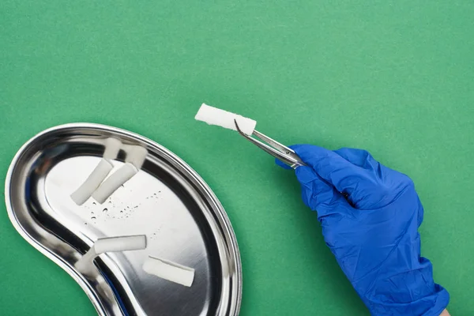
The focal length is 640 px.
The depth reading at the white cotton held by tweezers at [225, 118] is 0.408 m.
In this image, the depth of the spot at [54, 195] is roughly 0.437 m.
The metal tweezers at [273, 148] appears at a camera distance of 0.407 m.
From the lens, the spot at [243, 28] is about 0.445 m away.
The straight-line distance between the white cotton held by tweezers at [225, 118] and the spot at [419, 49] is 0.154 m.
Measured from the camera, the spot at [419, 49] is 0.453 m away.
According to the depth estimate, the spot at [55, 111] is 0.437 m from the camera.
